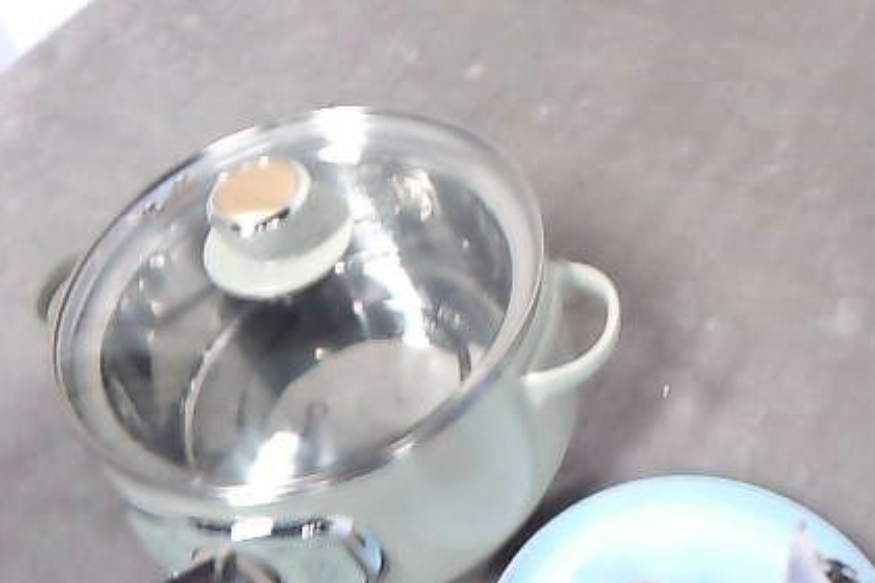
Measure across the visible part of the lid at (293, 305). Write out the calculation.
Physical span ~ 23.5 cm
Edges: (77, 413), (528, 188)
Span in pixels = sqrt((528 - 77)**2 + (413 - 188)**2) = 504 px
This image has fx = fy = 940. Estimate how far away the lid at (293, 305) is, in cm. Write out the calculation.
Depth = focal length * physical span / span in pixels = 940 * 23.5 / 504 = 43.8 cm
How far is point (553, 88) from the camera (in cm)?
72.8
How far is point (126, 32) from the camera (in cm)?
87.5
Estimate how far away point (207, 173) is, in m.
0.485
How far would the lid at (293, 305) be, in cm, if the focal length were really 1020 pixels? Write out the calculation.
Depth = focal length * physical span / span in pixels = 1020 * 23.5 / 504 = 47.6 cm
